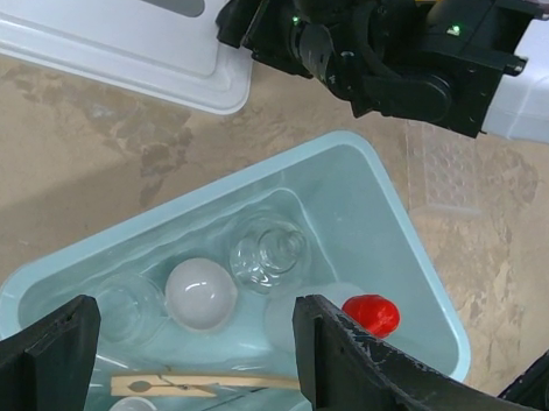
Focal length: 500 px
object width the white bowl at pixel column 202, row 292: 0.064 m
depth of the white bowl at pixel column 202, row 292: 0.441 m
